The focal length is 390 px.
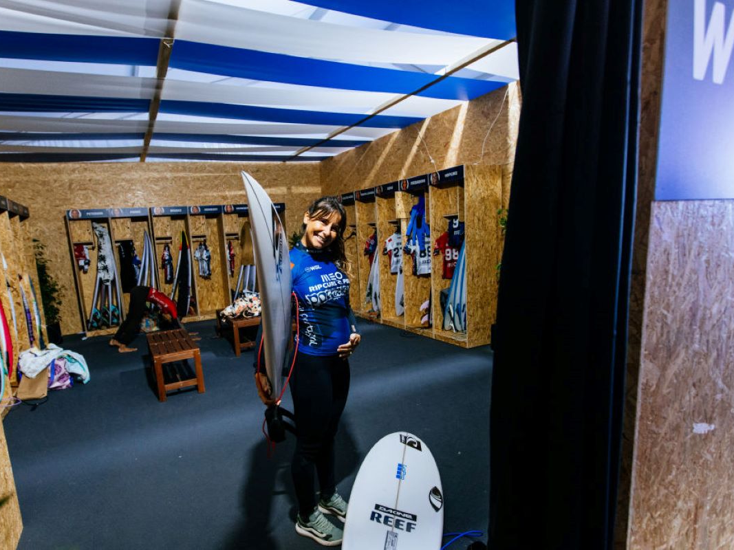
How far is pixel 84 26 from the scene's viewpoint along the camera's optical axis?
2368 millimetres

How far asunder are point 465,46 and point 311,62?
3.91ft

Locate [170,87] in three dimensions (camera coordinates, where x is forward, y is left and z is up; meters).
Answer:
(3.35, 1.64, 1.56)

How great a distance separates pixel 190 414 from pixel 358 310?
364 centimetres

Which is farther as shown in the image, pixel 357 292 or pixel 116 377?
pixel 357 292

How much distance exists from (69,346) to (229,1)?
5.17 metres

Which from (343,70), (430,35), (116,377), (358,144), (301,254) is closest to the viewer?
(301,254)

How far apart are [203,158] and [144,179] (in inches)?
38.7

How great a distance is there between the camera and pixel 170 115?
4.17 m

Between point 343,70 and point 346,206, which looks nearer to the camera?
point 343,70

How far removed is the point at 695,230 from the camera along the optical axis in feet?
2.65

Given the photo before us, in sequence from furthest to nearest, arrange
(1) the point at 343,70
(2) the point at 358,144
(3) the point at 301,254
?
(2) the point at 358,144 > (1) the point at 343,70 > (3) the point at 301,254

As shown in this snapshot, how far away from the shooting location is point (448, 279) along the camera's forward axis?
15.5 ft

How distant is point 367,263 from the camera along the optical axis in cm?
629

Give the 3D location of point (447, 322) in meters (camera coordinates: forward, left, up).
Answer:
(4.74, -0.98, -0.58)

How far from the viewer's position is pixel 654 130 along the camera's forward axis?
0.70m

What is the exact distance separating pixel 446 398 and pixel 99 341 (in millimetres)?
5096

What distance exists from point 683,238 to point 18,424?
4.32 meters

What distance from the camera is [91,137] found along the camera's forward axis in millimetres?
4757

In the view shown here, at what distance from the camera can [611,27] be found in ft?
2.18

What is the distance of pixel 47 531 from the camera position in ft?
6.53

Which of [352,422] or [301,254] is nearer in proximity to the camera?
[301,254]

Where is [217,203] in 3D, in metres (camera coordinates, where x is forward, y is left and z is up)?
(6.94, 2.60, 1.24)
